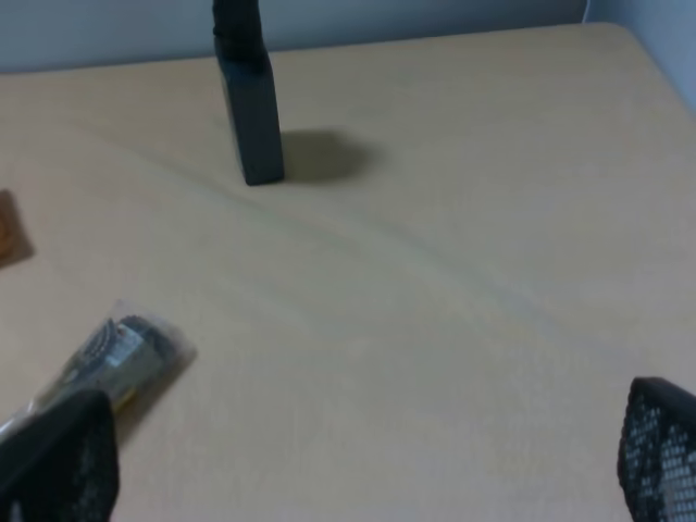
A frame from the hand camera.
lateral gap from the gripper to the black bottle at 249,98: 2.5in left
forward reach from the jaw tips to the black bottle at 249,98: 15.3in
